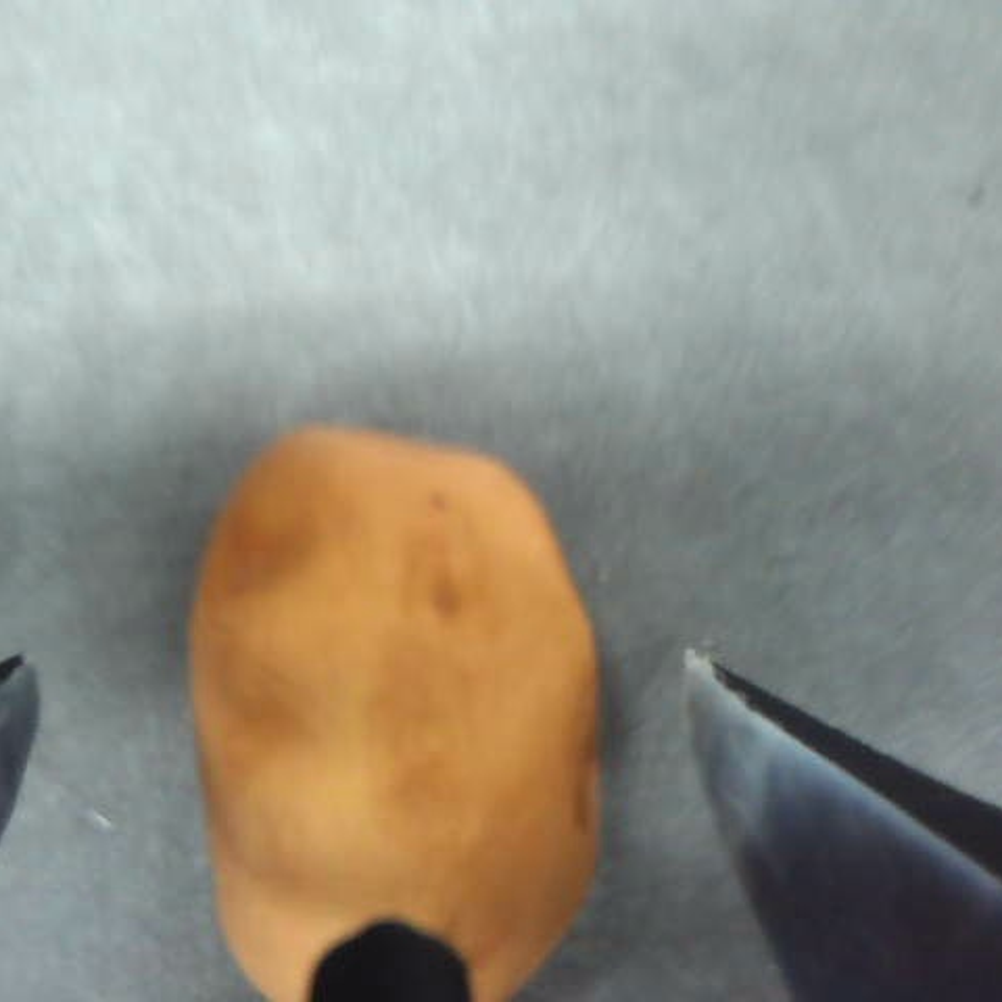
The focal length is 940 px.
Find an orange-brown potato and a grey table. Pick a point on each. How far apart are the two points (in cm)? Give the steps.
Orange-brown potato: pixel (383, 606), depth ≈ 11.9 cm
Grey table: pixel (529, 209), depth ≈ 22.1 cm
Gap across the image ≈ 8.9 cm
Depth gap = 22.1 − 11.9 = 10.2 cm
Straight-line distance = √(gap across the image² + depth gap²) = √(8.9² + 10.2²) = 13.5 cm
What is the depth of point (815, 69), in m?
0.23
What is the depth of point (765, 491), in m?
0.19
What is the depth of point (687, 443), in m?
0.20
